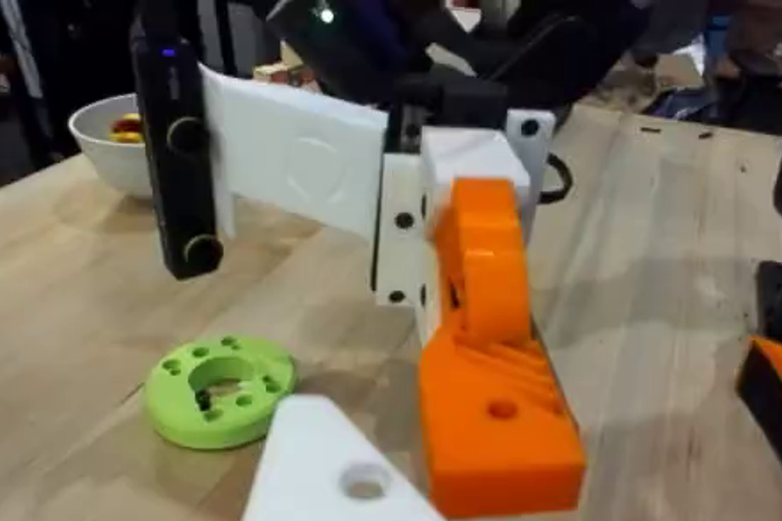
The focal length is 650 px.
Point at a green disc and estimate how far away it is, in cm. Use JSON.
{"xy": [220, 381], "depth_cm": 41.1}
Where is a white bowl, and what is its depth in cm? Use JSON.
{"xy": [117, 158], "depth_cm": 55.2}
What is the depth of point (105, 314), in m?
0.472
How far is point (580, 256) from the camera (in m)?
0.579
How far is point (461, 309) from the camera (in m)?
0.193
